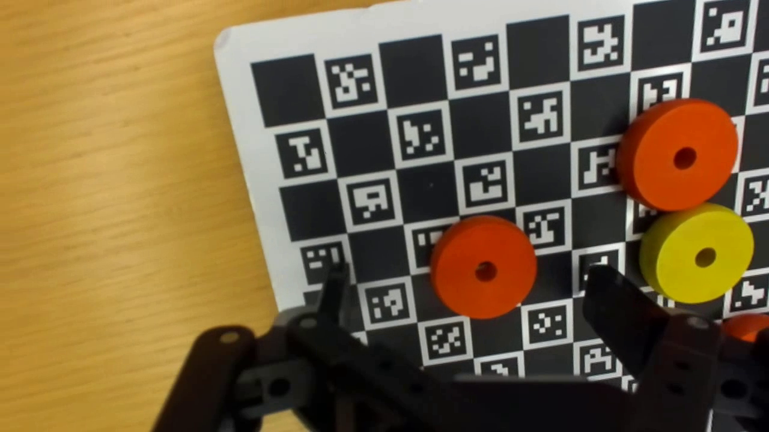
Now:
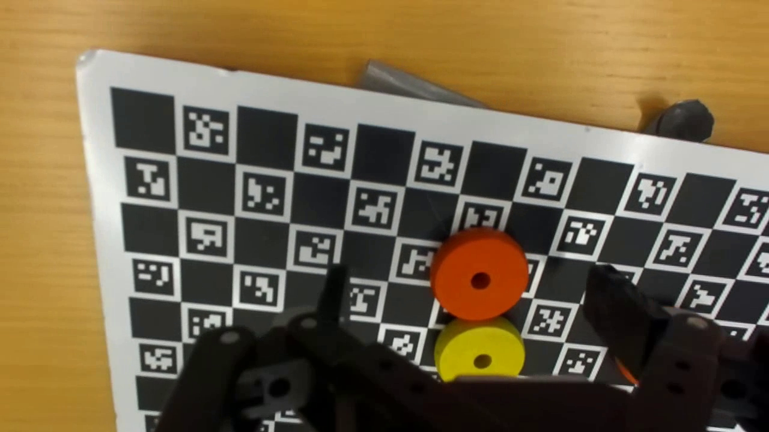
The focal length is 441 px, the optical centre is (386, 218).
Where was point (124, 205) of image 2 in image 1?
[282, 190]
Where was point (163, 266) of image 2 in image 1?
[332, 248]
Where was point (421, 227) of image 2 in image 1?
[595, 123]
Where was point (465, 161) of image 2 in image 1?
[629, 31]
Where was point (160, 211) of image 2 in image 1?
[319, 186]
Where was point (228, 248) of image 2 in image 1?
[395, 207]
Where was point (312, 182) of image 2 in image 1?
[469, 106]
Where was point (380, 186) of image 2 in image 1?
[542, 88]
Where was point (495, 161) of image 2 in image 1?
[663, 21]
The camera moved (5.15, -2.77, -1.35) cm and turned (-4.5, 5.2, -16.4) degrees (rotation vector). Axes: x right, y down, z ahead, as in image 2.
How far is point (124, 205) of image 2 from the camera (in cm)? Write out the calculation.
In image 1: (282, 190)
Lens distortion: small
Without the rotation = (282, 190) rotated by (4.5, -5.2, 16.4) degrees = (256, 119)
Parallax in x = 256 - 124 = 132 px
Pixels from centre = 256 - 386 = -130 px
Depth = (focal length × move right - pixels from centre × move ahead) / parallax = (441 × 5.15 - (-130) × (-1.35)) / 132 = (2271.15 - 175.5) / 132 = 2095.65 / 132 = 15.9 cm
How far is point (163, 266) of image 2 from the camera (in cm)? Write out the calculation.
In image 1: (332, 248)
Lens distortion: small
Without the rotation = (332, 248) rotated by (4.5, -5.2, 16.4) degrees = (290, 192)
Parallax in x = 290 - 163 = 127 px
Pixels from centre = 290 - 386 = -96 px
Depth = (focal length × move right - pixels from centre × move ahead) / parallax = (441 × 5.15 - (-96) × (-1.35)) / 127 = (2271.15 - 129.6) / 127 = 2141.55 / 127 = 16.9 cm
